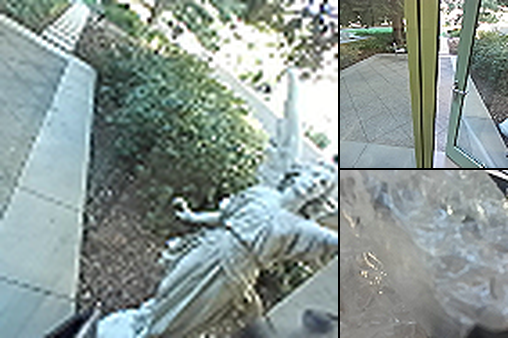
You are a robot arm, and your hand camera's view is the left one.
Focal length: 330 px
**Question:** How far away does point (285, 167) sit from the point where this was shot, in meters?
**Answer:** Roughly 1.098 meters

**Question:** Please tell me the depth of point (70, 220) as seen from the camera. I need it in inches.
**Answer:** Roughly 74.5 inches

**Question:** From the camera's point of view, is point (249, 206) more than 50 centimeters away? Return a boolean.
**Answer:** True

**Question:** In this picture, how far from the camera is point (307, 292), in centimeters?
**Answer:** Roughly 63.1 centimeters

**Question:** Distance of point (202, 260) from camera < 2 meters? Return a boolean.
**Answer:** True

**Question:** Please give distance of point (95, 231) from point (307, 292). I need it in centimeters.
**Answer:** Roughly 154.1 centimeters

